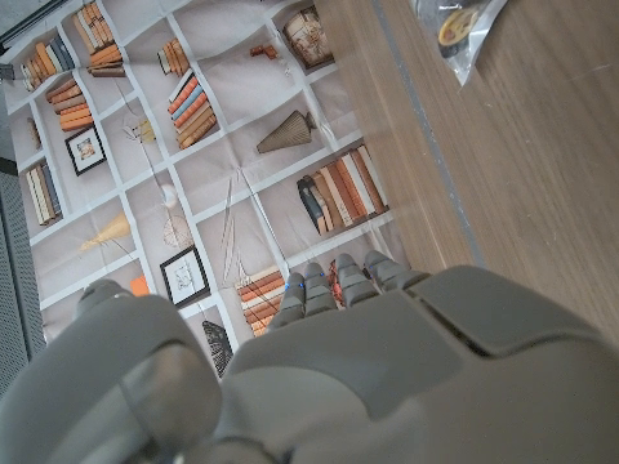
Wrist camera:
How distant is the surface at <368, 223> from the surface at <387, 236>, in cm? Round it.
4
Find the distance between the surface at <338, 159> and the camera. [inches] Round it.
24
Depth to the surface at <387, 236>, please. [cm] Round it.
59
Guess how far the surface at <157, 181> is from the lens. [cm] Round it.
65
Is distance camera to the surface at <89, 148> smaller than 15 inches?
no
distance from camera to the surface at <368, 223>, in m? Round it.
0.60
